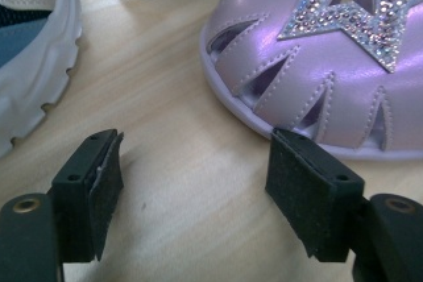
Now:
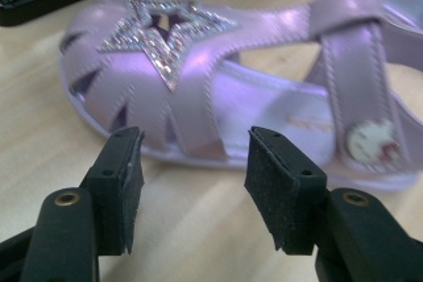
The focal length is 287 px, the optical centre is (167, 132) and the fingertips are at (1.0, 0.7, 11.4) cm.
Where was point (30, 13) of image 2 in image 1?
out of view
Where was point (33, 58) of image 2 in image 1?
[168, 29]
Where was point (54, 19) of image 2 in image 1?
out of view
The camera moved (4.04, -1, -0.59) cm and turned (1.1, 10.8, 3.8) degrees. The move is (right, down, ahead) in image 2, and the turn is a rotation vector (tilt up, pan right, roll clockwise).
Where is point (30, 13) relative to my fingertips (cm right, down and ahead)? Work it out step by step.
Match in image 1: out of view, so can't triangulate
Estimated depth ≈ 15.8 cm
Right of the camera = (x − centre x) × depth / focal length = (30 − 167) × 15.8 / 287 = -7.5 cm
Down from the camera = (y − centre y) × depth / focal length = (13 − 132) × 15.8 / 287 = -6.6 cm
Offset = (right, down, depth) − fingertips = (-7.5, -6.6, 15.8) − (1.0, 0.7, 11.4) = (-8.5, -7.3, 4.4) cm
Between the fingers? no
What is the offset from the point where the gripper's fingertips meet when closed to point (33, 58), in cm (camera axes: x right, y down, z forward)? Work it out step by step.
Match in image 1: (168, 29)
Lens distortion: small
Corrected for the turn = (168, 29) rotated by (-1.1, -10.8, -3.8) degrees = (107, 35)
Shift in x = 107 − 33 = 74 px
Pixels from centre = 107 − 167 = -60 px
Depth = (focal length × move right − pixels from centre × move ahead) / shift = (287 × 4.04 − (-60) × (-0.59)) / 74 = (1159.48 − 35.4) / 74 = 1124.08 / 74 = 15.2 cm
Right of the camera = (x − centre x) × depth / focal length = (33 − 167) × 15.2 / 287 = -7.1 cm
Down from the camera = (y − centre y) × depth / focal length = (58 − 132) × 15.2 / 287 = -3.9 cm
Offset = (right, down, depth) − fingertips = (-7.1, -3.9, 15.2) − (1.0, 0.7, 11.4) = (-8.1, -4.6, 3.8) cm
Between the fingers? no
